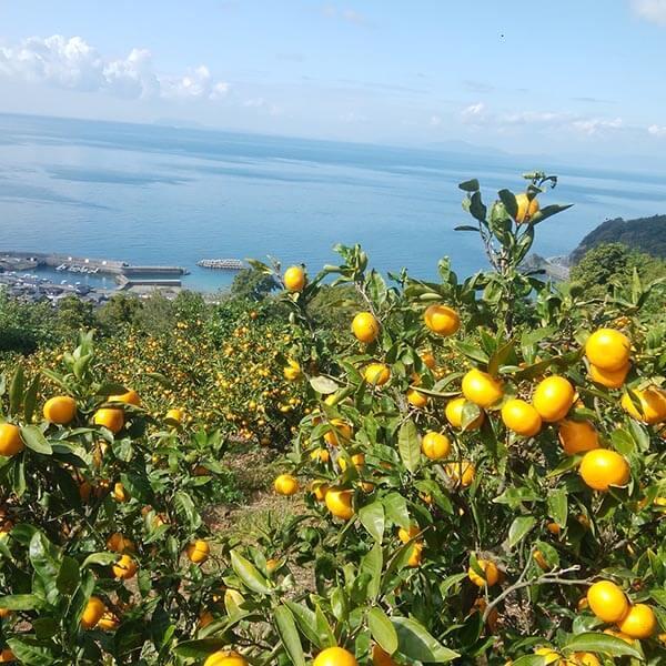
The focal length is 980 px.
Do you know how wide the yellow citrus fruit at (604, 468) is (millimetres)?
62 mm

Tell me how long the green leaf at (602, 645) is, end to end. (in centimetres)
9.5 cm

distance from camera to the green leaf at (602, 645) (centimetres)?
122.8 cm

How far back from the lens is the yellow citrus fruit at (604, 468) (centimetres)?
126.4 cm

